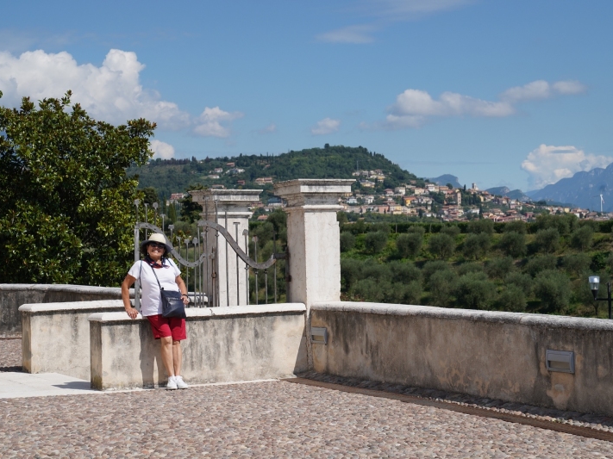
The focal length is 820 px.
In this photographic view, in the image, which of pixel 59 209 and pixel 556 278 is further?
pixel 556 278

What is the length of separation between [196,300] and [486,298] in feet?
183

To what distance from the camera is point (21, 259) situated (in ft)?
52.4

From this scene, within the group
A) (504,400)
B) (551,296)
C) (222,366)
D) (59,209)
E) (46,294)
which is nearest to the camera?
(504,400)

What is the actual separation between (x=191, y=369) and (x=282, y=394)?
1.10 m

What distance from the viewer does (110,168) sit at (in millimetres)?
16898

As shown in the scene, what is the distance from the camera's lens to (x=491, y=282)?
65.0m

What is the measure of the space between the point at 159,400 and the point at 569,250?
69.8 meters

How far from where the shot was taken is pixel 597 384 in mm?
6085

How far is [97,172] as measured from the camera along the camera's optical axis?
655 inches

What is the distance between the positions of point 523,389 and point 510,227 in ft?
243

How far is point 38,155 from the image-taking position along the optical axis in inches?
638

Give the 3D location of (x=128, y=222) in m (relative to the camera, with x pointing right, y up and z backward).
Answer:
(-3.57, 0.14, -16.61)

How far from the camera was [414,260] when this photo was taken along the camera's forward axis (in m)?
77.0

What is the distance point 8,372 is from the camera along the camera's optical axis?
9.14 meters

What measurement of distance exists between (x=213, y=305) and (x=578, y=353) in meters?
4.34

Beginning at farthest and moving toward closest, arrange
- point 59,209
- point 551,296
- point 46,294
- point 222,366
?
1. point 551,296
2. point 59,209
3. point 46,294
4. point 222,366

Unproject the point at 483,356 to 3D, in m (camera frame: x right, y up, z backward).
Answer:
(1.50, -1.08, -6.99)

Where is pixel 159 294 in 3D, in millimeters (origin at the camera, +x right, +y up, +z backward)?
(-1376, -612, -7707)

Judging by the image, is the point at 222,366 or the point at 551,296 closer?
the point at 222,366

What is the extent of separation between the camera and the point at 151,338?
7.86m

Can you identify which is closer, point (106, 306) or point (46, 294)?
point (106, 306)

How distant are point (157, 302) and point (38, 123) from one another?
10103mm
